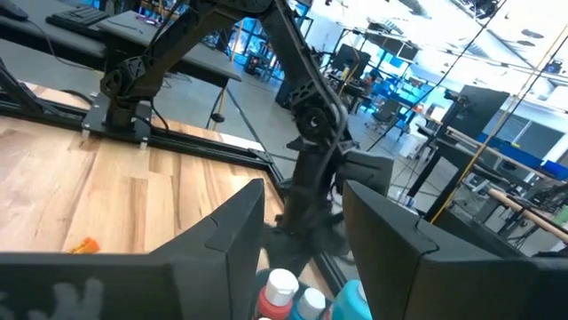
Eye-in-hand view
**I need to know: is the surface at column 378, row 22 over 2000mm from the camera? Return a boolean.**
true

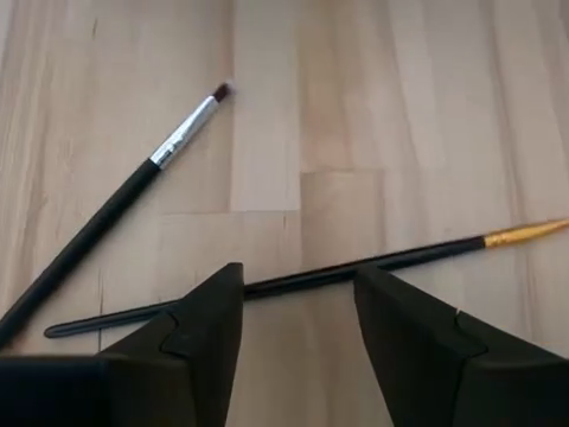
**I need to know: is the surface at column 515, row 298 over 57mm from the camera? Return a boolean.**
true

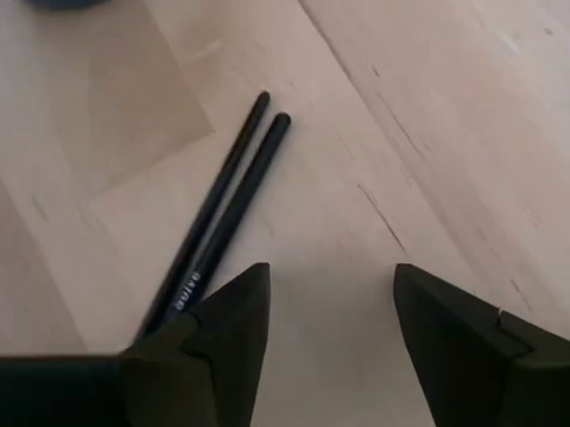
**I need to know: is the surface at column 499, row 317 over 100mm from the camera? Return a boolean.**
false

